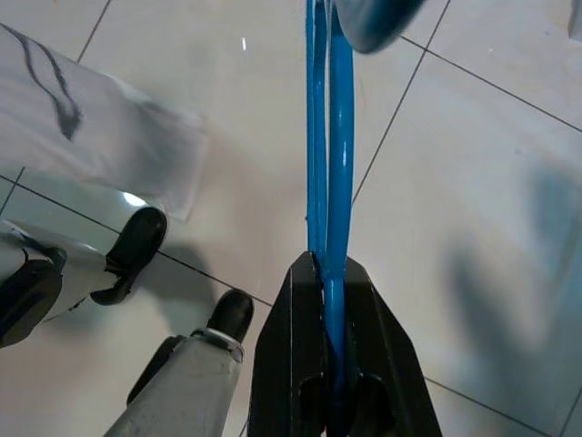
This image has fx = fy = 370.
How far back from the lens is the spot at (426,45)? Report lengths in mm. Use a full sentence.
From the lens, the spot at (426,45) is about 716 mm away.

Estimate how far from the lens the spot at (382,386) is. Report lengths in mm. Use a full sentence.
The spot at (382,386) appears at a camera distance of 63 mm.

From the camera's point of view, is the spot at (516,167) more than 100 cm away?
no

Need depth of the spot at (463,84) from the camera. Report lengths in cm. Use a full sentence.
The spot at (463,84) sits 74.3 cm from the camera.

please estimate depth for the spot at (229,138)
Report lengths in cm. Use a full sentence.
From where the picture was taken, the spot at (229,138) is about 68.3 cm away.

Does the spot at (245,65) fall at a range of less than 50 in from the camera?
yes

